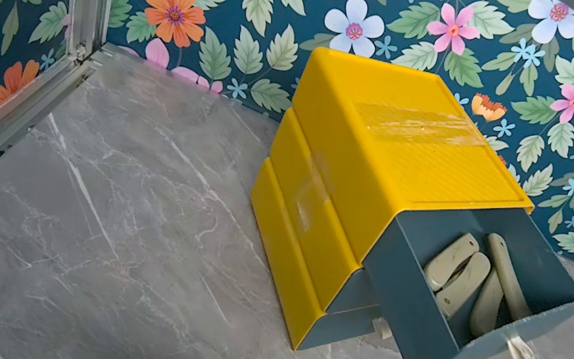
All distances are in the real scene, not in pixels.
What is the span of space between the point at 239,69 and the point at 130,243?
12.80 inches

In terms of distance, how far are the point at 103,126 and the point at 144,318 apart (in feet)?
0.818

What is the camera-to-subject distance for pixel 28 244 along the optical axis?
0.464 m

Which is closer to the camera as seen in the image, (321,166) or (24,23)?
(321,166)

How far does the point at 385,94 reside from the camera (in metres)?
0.425

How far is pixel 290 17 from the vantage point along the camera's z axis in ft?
2.127

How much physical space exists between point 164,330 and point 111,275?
0.242 feet

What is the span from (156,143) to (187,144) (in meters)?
0.039

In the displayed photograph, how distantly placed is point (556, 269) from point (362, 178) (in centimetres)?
21.2

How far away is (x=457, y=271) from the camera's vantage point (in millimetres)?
395

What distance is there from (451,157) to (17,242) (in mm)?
409

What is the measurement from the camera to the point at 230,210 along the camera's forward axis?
1.874 feet

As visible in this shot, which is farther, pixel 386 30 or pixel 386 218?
pixel 386 30

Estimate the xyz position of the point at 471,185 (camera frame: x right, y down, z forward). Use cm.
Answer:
(17.1, 0.6, 37.7)

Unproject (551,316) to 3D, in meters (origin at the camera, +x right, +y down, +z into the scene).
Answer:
(0.219, 0.107, 0.326)

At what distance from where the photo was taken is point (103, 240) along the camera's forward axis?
49.0cm

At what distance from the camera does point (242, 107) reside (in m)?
0.719

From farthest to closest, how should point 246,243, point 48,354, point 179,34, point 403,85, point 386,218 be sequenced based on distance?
point 179,34
point 246,243
point 403,85
point 48,354
point 386,218

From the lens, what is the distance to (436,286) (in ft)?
1.203

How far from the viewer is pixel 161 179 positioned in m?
0.567

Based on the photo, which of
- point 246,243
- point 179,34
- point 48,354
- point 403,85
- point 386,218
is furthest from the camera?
point 179,34

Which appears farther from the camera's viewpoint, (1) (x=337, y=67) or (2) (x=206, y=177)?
(2) (x=206, y=177)

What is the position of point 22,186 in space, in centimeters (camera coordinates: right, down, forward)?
(-25.6, 0.5, 50.2)
